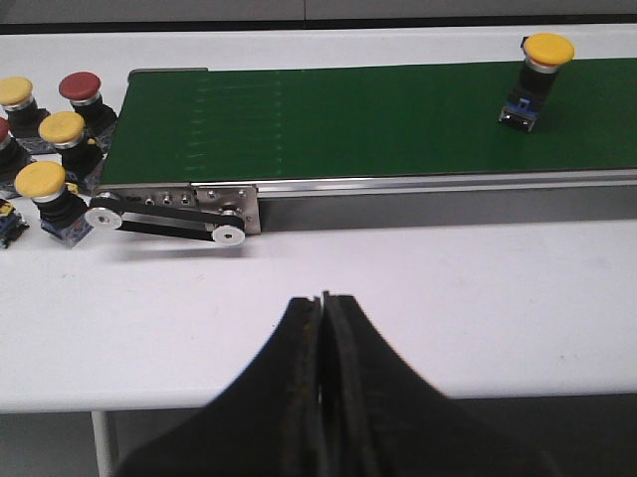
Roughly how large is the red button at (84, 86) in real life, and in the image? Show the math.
Actual size ≈ 3.8 cm
Opposite edges: (59, 86), (100, 86)
Size in the image = 100 - 59 = 41 px
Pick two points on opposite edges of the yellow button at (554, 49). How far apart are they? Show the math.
Actual size ≈ 3.7 cm
Opposite edges: (525, 49), (573, 49)
Size in the image = 573 - 525 = 48 px
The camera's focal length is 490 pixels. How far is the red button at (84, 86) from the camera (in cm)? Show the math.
Distance = focal length * actual size / size in the image = 490 * 3.8 / 41 = 45.4 cm
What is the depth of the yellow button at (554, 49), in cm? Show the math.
Distance = focal length * actual size / size in the image = 490 * 3.7 / 48 = 37.8 cm
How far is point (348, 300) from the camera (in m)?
0.116
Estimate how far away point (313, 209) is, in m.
0.472
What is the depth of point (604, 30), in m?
0.649
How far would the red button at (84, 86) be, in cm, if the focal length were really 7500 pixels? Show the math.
Distance = focal length * actual size / size in the image = 7500 * 3.8 / 41 = 695.1 cm
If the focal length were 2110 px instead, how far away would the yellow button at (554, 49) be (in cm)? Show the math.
Distance = focal length * actual size / size in the image = 2110 * 3.7 / 48 = 162.6 cm
